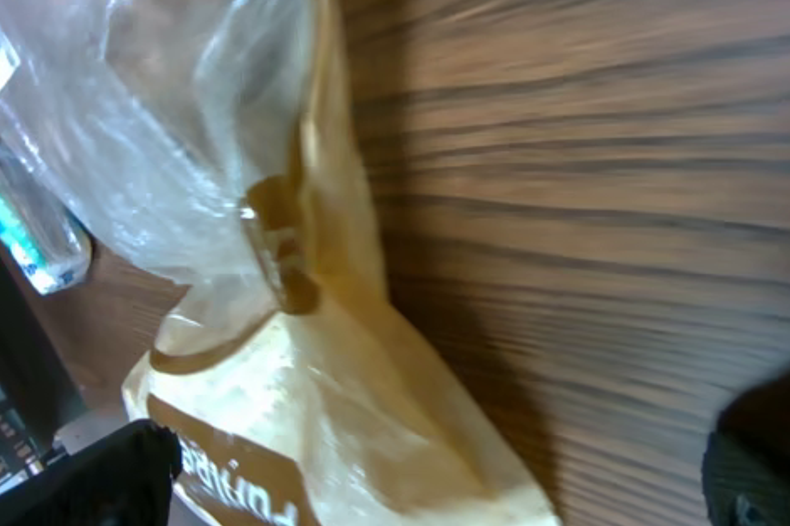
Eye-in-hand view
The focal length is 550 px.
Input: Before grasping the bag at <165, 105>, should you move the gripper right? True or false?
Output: false
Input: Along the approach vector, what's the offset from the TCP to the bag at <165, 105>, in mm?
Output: about 24 mm
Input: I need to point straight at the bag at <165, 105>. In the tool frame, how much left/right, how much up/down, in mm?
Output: left: 49 mm, then up: 55 mm
